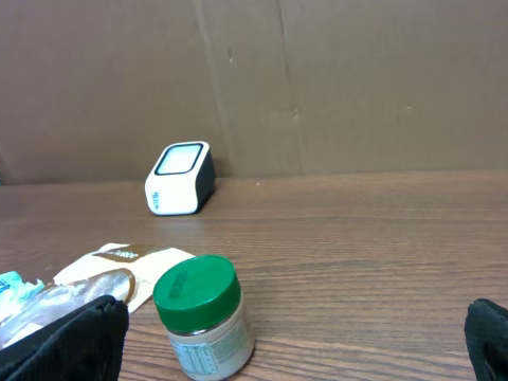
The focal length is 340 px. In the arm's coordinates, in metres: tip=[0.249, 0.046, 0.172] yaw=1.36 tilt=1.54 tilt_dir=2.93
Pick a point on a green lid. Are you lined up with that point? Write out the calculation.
Green lid: pixel (196, 291)
Spot straight below the gripper: below the picture
Error right in the picture ≈ -0.096 m
Error up in the picture ≈ 0.132 m
Picture right, in the arm's axes = (cos(yaw), sin(yaw)) = (cos(1.36), sin(1.36)) = (0.209, 0.978)
Picture up, in the arm's axes = (-sin(yaw), cos(yaw)) = (-0.978, 0.209)
Move = error right · picture right + error up · picture up = -0.096 · (0.209, 0.978) + 0.132 · (-0.978, 0.209) = (-0.149, -0.066) m
New position = tip + move = (0.249, 0.046) + (-0.149, -0.066) = (0.100, -0.020) m
Length of the move = √((-0.149)² + (-0.066)²) = 0.163 m
Lined up (within 0.02 m)? 0.163 ≥ 0.02, so no
